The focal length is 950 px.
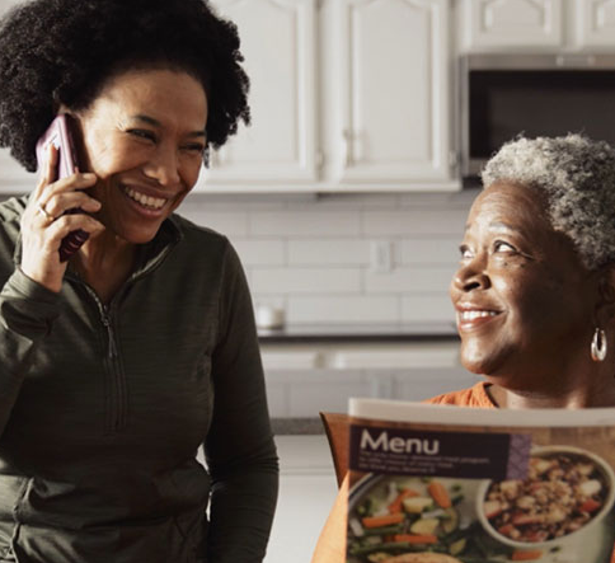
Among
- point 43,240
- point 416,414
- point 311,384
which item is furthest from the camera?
point 311,384

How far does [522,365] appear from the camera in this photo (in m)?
1.06

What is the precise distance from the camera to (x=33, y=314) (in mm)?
1009

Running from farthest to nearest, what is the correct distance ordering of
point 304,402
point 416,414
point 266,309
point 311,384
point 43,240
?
point 266,309
point 311,384
point 304,402
point 43,240
point 416,414

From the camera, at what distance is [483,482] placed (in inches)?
29.0

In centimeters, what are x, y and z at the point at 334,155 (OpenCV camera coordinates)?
(11, -49, 374)

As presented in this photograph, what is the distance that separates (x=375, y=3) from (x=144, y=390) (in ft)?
9.44

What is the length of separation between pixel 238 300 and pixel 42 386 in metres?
0.29

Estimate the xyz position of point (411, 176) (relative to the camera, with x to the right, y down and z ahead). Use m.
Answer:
(0.41, -0.41, 3.73)

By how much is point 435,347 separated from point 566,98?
1.09 meters

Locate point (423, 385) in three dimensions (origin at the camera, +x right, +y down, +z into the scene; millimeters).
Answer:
(215, 192, 1752)

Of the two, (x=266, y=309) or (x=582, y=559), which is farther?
(x=266, y=309)

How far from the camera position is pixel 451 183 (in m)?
3.72

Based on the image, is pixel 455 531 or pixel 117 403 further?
pixel 117 403

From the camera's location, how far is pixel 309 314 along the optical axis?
4035mm

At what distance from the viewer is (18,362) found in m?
1.01

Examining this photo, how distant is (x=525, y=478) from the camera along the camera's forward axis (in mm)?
735

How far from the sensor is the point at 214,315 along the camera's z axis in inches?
48.4

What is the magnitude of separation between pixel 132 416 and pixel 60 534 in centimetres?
16

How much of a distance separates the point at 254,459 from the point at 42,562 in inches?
12.8

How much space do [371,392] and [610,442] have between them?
110 centimetres

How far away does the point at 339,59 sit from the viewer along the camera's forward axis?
12.2 ft

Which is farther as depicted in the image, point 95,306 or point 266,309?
point 266,309
